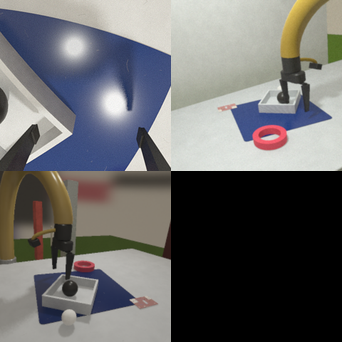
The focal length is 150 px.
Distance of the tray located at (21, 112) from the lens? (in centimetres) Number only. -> 18.8
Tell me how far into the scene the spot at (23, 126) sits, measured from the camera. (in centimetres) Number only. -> 19.6
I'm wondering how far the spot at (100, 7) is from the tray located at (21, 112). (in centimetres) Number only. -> 16.4
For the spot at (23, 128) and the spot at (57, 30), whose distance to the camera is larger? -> spot at (23, 128)
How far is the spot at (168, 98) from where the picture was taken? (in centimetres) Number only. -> 17.7
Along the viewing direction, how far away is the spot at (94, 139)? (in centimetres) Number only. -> 20.0
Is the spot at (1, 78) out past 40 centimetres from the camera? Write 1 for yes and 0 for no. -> 0
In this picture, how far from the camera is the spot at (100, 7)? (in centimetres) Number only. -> 14.6
